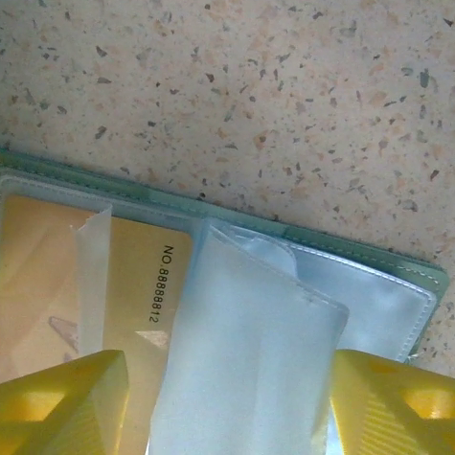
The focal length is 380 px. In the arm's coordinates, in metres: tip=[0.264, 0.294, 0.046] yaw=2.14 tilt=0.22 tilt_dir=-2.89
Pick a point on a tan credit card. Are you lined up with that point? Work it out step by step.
Tan credit card: pixel (149, 256)
Where the gripper would land: (223, 329)
Gap right in the picture ≈ -0.021 m
Gap up in the picture ≈ 0.021 m
Picture right, in the arm's axes = (cos(yaw), sin(yaw)) = (cos(2.14), sin(2.14)) = (-0.539, 0.842)
Picture up, in the arm's axes = (-sin(yaw), cos(yaw)) = (-0.842, -0.539)
Move = gap right × picture right + gap up × picture up = -0.021 × (-0.539, 0.842) + 0.021 × (-0.842, -0.539) = (-0.006, -0.029) m
New position = tip + move = (0.264, 0.294) + (-0.006, -0.029) = (0.258, 0.265) m
Length of the move = √((-0.006)² + (-0.029)²) = 0.030 m
Lined up (within 0.02 m)? 0.030 ≥ 0.02, so no
